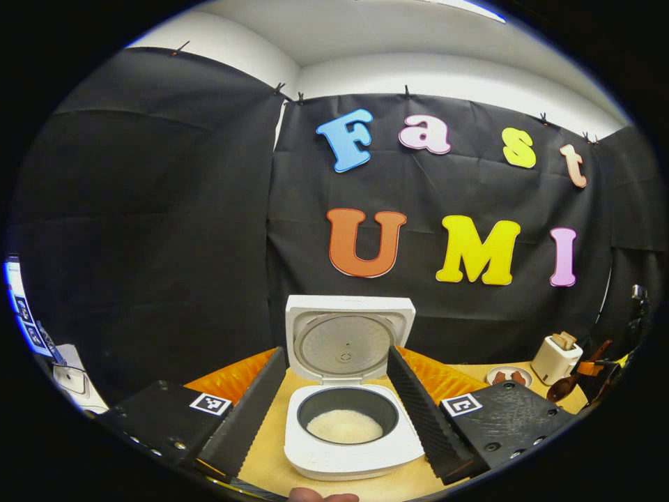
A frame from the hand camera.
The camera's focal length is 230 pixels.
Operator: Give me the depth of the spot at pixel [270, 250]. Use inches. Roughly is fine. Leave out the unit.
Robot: 35
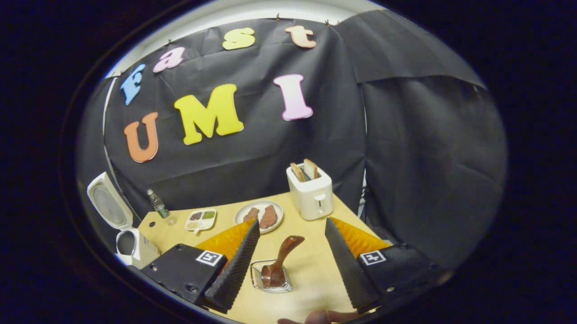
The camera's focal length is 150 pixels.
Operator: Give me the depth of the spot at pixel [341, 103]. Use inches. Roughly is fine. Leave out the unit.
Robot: 30
